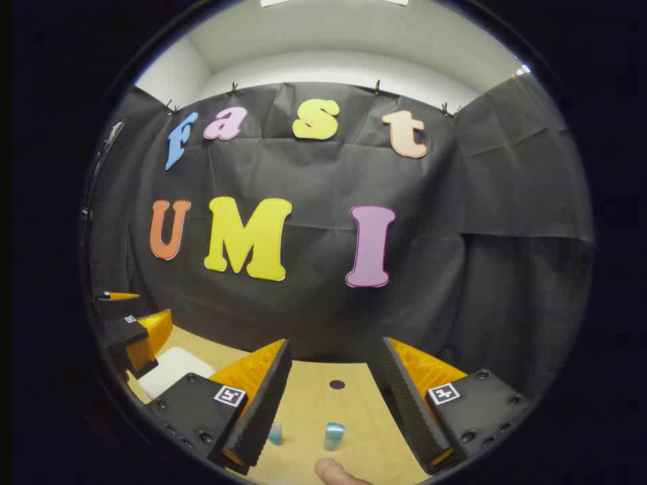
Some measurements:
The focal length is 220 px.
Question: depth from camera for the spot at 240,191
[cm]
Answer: 73.9

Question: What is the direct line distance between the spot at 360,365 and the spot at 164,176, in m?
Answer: 1.327

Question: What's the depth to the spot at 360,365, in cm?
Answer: 72.2

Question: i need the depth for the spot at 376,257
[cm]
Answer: 72.2

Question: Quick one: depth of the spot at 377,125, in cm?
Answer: 76.7

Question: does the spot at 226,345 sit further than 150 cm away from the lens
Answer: no

